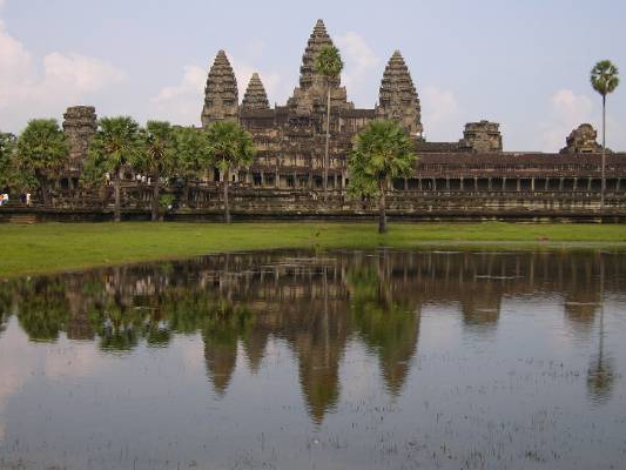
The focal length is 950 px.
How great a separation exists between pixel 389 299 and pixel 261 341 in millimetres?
8814

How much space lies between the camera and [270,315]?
26045 mm

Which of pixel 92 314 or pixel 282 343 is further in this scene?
pixel 92 314

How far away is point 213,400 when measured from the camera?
53.5 ft

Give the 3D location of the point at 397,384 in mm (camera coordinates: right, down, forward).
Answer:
(1554, 2752, 17469)

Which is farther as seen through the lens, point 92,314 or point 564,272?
point 564,272

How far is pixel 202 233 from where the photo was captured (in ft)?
222

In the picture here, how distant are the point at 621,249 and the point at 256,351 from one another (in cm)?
3881

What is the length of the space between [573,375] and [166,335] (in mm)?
9512

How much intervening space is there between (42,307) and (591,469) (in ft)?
60.0

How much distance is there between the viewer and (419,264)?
4286cm

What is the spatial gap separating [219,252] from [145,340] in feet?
94.0

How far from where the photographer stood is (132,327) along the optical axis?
2388 cm

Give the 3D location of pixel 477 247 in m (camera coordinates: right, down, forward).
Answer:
(9.62, 0.72, 55.59)

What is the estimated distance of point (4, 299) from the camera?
28.5m

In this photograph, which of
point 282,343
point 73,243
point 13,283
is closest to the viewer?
point 282,343

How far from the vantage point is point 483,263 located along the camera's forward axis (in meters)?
43.1

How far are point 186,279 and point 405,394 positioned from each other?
1981cm

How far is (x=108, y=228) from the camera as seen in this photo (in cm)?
7380

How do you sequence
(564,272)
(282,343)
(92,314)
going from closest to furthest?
(282,343) → (92,314) → (564,272)

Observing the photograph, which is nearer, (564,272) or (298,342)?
(298,342)

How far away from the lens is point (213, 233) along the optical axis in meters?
68.2

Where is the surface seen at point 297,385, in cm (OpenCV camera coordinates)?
(-28, 275, 1736)
